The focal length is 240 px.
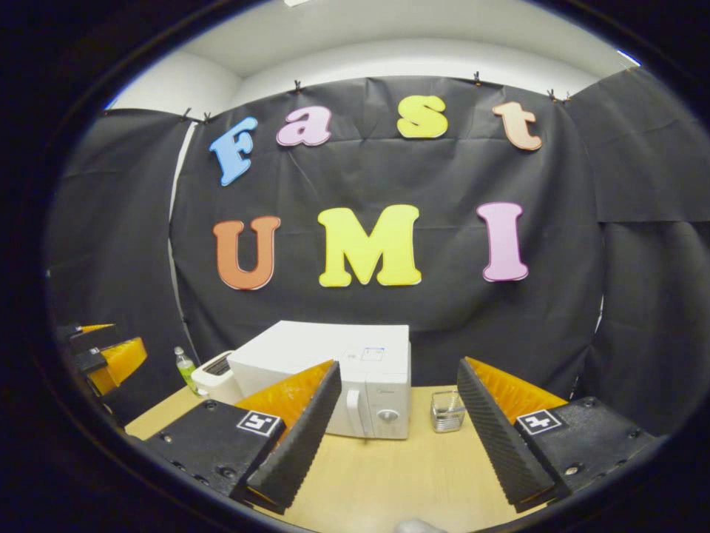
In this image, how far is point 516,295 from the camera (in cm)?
70.4

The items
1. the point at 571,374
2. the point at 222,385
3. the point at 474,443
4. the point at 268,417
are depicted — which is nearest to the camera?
the point at 268,417

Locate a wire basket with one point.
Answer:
(447, 411)

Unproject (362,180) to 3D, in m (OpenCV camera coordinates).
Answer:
(0.020, -0.354, 0.810)

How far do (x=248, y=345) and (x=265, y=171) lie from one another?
2.383ft

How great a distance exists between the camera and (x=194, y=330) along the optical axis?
96.5 centimetres

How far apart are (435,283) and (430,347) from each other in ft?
0.904

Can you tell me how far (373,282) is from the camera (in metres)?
0.819

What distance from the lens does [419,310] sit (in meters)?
0.790

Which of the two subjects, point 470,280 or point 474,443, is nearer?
point 474,443

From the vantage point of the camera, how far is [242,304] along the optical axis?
0.889 m

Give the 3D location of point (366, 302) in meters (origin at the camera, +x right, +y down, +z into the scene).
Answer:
(0.039, 0.143, 0.824)

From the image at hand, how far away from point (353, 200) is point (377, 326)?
493 mm

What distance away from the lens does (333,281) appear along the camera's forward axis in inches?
32.81

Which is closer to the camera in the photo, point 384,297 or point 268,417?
point 268,417

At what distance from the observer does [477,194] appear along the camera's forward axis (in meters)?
0.724

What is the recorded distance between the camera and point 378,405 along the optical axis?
403 millimetres

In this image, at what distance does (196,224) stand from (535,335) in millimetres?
1559
